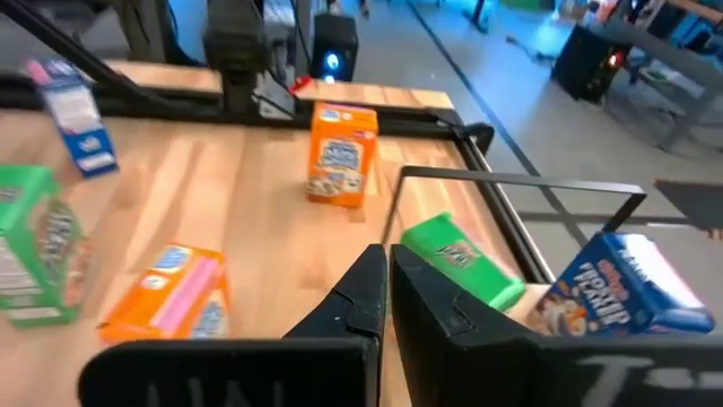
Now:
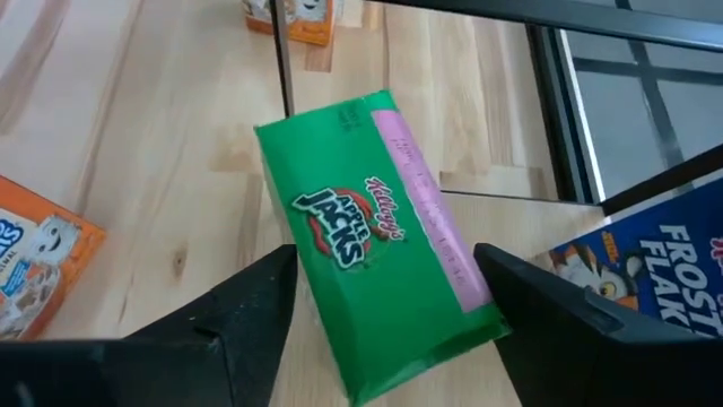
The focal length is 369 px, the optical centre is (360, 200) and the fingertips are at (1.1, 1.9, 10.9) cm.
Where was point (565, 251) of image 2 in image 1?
[543, 303]
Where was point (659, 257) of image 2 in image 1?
[584, 281]
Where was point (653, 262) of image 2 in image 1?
[583, 284]
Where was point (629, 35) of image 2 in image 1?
[541, 184]
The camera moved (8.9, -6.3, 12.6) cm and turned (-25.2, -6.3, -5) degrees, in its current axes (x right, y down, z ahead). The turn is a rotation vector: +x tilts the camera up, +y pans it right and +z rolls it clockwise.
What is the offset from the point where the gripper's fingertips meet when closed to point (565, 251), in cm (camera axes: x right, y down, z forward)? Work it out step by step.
Match in image 1: (543, 303)
Lens distortion: small
Corrected for the turn = (543, 303) rotated by (25.2, 6.3, 5) degrees = (587, 157)
Parallax in y = 157 − 251 = -94 px
Pixels from centre = 157 − 200 = -43 px
Depth = (focal length × move down − pixels from centre × move ahead) ÷ parallax = (369 × (-6.3) − (-43) × 12.6) ÷ (-94) = (-2324.7 − (-541.8)) ÷ (-94) = -1782.9 ÷ (-94) = 19.0 cm
Right of the camera = (x − centre x) × depth ÷ focal length = (565 − 360) × 19.0 ÷ 369 = 10.6 cm
Down from the camera = (y − centre y) × depth ÷ focal length = (251 − 200) × 19.0 ÷ 369 = 2.6 cm
From the fingertips = (right, down, depth) − fingertips = (10.6, 2.6, 19.0) − (1.1, 1.9, 10.9) = (9.5, 0.7, 8.1) cm
Is that point where the fingertips would close? no
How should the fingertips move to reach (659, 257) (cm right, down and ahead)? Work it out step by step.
Match in image 1: (584, 281)
Lens distortion: small
Corrected for the turn = (584, 281) rotated by (25.2, 6.3, 5) degrees = (640, 139)
Parallax in y = 139 − 257 = -118 px
Pixels from centre = 139 − 200 = -61 px
Depth = (focal length × move down − pixels from centre × move ahead) ÷ parallax = (369 × (-6.3) − (-61) × 12.6) ÷ (-118) = (-2324.7 − (-768.6)) ÷ (-118) = -1556.1 ÷ (-118) = 13.2 cm
Right of the camera ≈ 10.9 cm
Down from the camera ≈ 2.1 cm
From the fingertips = (right, down, depth) − fingertips = (10.9, 2.1, 13.2) − (1.1, 1.9, 10.9) = (9.8, 0.2, 2.3) cm
Is that point where the fingertips would close? no
